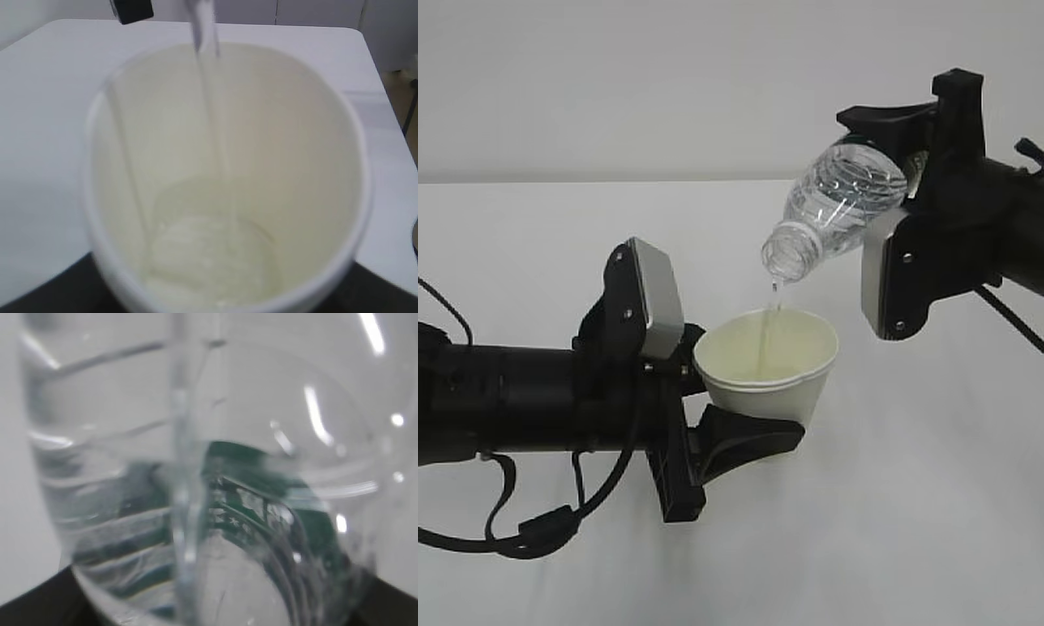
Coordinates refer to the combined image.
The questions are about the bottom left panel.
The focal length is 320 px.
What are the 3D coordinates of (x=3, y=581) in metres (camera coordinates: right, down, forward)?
(-0.209, 0.125, 0.326)

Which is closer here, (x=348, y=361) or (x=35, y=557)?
(x=348, y=361)

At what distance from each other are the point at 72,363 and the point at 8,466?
123mm

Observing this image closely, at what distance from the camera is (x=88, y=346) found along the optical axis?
0.323 metres

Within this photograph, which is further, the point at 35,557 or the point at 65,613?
the point at 35,557

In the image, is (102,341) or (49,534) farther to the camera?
(49,534)

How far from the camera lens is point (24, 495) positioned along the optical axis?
0.355 m

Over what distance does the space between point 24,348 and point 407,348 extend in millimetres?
386

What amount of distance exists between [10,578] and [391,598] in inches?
14.84

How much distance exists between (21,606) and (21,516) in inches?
13.08

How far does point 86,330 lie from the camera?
324 mm

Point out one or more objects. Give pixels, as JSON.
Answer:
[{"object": "green label", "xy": [261, 502]}]

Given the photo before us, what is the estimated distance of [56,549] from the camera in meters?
0.422

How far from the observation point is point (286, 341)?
0.332 metres

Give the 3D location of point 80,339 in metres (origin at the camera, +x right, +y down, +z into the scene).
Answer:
(-0.130, -0.118, 0.323)

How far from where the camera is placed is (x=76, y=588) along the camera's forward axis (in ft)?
0.237

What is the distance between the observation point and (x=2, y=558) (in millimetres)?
324

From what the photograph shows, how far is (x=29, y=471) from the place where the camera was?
36.3cm
